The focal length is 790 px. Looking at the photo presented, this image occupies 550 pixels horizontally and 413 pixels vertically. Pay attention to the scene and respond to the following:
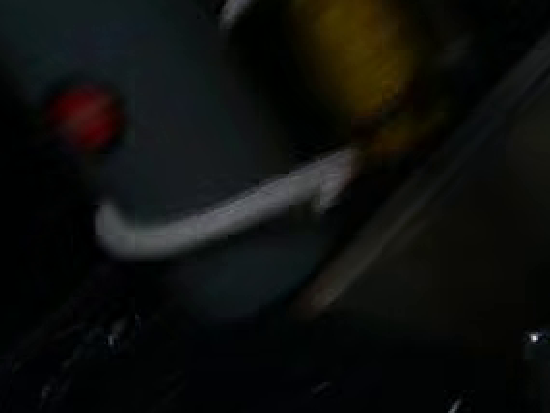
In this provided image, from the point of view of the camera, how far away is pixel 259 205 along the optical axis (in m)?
0.454

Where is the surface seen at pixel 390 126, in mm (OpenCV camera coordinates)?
(80, -55, 557)

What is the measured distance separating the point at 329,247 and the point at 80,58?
0.601 ft

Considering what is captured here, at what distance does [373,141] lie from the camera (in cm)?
56.1

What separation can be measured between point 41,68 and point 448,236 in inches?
10.54

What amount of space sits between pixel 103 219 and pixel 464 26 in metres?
0.309

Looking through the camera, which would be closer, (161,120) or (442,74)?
(161,120)

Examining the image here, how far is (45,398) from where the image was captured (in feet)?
0.265

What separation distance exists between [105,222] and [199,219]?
0.234 ft

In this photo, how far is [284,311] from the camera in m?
0.474

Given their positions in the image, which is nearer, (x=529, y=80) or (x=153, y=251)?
(x=153, y=251)

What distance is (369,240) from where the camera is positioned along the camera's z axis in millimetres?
499

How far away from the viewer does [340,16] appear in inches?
21.01

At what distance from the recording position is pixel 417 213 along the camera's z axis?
0.514 metres

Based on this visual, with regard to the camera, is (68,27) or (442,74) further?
(442,74)

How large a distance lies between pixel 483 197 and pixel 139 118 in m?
0.235

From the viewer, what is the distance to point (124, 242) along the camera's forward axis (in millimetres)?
481

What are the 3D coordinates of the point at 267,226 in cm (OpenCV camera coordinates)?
(-0.5, 1.2, 46.6)

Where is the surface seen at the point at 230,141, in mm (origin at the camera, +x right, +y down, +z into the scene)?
(-25, -36, 445)

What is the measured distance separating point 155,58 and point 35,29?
6.3 cm

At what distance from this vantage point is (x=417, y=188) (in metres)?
0.522
